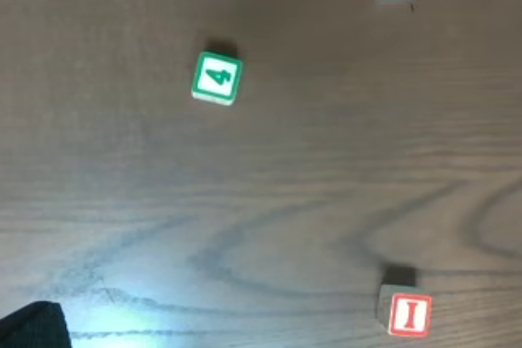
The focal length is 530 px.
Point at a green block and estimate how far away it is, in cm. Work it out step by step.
Pixel: (216, 76)
Edge pixels: (211, 100), (222, 55)
Span in pixels = √((222 - 211)² + (100 - 55)²) = 46 px
Physical span ≈ 3.2 cm
Distance = focal length × physical span / span in pixels = 530 × 3.2 / 46 = 36.9 cm
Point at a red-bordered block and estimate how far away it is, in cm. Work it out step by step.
Pixel: (410, 305)
Edge pixels: (407, 335), (412, 295)
Span in pixels = √((412 - 407)² + (335 - 295)²) = 40 px
Physical span ≈ 2.9 cm
Distance = focal length × physical span / span in pixels = 530 × 2.9 / 40 = 38.4 cm
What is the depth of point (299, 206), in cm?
40.2
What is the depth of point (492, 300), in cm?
43.0
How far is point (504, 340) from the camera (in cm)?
43.1
